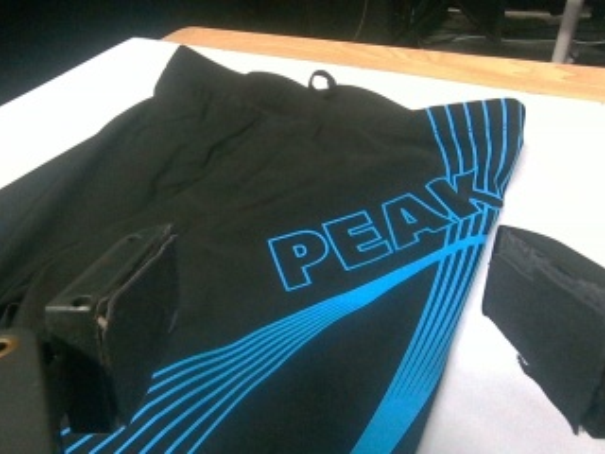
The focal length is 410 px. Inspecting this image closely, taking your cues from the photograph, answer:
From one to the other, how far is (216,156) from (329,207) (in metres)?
0.112

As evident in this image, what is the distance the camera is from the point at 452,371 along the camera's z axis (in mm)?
177

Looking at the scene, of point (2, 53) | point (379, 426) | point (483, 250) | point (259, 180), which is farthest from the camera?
point (2, 53)

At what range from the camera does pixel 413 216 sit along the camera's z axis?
241 mm

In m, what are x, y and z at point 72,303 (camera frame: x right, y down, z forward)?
(-0.036, 0.012, 0.063)

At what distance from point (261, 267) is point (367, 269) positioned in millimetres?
60

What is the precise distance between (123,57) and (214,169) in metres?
0.351

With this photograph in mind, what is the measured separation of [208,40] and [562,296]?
627 millimetres

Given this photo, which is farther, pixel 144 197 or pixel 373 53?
pixel 373 53

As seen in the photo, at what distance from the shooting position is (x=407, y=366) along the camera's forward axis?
17.8cm

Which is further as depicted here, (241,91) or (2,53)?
(2,53)

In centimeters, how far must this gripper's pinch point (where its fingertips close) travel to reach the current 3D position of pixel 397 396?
9.2

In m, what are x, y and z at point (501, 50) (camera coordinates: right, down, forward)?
(0.782, -0.695, 1.626)

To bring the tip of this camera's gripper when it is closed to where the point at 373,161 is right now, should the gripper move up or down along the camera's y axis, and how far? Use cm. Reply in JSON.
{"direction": "up", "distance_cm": 5.1}

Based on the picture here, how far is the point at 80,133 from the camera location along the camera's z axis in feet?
1.323

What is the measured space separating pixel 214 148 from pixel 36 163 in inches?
7.21

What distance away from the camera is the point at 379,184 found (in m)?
0.266

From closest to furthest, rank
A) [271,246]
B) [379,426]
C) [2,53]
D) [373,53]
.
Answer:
[379,426]
[271,246]
[373,53]
[2,53]

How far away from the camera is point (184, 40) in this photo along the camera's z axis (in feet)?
2.025

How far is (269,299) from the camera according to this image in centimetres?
21.9

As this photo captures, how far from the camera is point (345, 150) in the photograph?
11.67 inches

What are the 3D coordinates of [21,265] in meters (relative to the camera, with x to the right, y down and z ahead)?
(-0.185, 0.026, 0.264)

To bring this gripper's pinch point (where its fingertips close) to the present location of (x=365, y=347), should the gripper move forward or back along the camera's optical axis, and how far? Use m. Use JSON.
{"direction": "forward", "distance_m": 0.075}

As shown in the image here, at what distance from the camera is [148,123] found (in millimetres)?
369

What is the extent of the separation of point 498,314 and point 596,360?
0.087 ft

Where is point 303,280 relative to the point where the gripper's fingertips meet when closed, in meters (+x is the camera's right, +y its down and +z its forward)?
(-0.005, 0.023, 0.111)

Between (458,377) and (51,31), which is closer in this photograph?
(458,377)
